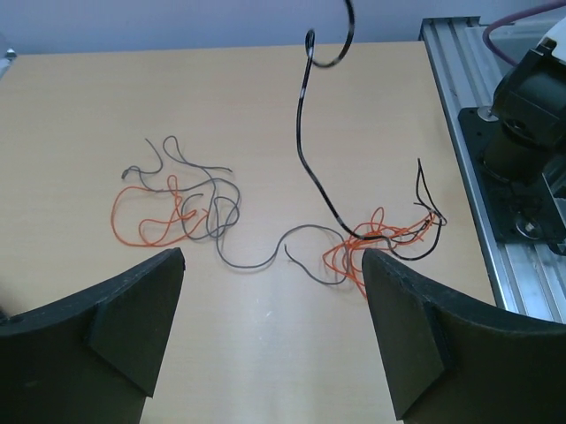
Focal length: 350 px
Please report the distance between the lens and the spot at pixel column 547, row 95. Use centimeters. 29.0 cm.
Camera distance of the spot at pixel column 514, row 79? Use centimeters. 30.5 cm.
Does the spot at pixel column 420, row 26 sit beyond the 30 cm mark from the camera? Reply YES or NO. YES.
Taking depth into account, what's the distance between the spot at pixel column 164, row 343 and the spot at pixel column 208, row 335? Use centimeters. 21.7 cm.
